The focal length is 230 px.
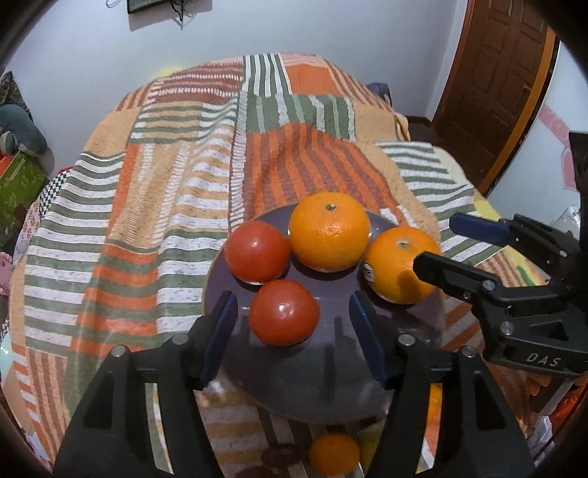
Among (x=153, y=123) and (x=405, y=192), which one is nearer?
(x=405, y=192)

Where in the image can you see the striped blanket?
(165,206)

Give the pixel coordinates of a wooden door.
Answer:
(496, 81)

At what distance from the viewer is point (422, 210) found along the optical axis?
22.5 cm

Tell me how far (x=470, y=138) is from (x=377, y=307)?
6.511 ft

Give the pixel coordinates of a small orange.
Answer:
(333, 453)

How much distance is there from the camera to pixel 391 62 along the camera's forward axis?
3.702 feet

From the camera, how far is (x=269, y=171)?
250mm

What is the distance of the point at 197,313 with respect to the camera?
155 millimetres

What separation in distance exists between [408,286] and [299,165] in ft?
0.625

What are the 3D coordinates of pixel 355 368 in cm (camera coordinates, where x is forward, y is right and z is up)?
(13.8, 4.3, -9.3)

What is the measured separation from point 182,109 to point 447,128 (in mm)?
2087

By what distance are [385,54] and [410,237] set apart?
1.622 metres

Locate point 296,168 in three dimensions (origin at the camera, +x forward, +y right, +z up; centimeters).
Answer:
(26.3, 0.2, 8.2)

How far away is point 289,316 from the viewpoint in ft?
0.425

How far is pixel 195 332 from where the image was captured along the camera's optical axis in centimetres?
8.0

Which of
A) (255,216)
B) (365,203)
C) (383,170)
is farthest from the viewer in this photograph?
(383,170)

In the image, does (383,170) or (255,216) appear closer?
(255,216)

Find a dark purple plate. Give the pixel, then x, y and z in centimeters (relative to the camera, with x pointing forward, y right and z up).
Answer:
[323,367], at (13.9, 2.0, -9.1)

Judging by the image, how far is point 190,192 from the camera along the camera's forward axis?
209 millimetres

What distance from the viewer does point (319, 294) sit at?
176mm
